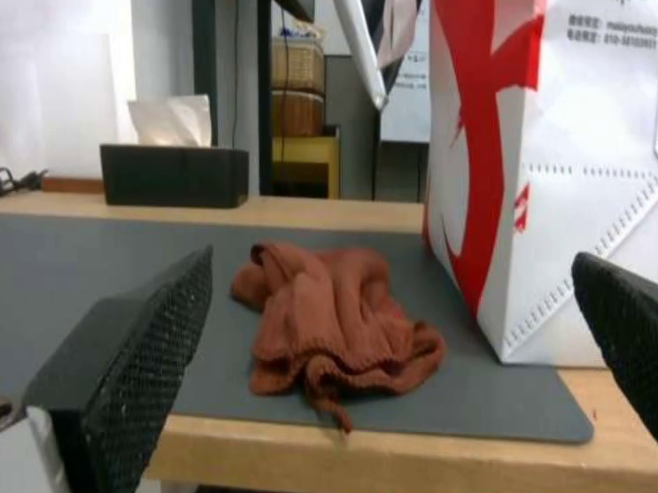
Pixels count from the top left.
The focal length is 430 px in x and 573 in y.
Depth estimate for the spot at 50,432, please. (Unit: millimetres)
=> 69 mm
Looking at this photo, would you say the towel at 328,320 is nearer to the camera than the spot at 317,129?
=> Yes
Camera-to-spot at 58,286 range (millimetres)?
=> 425 mm
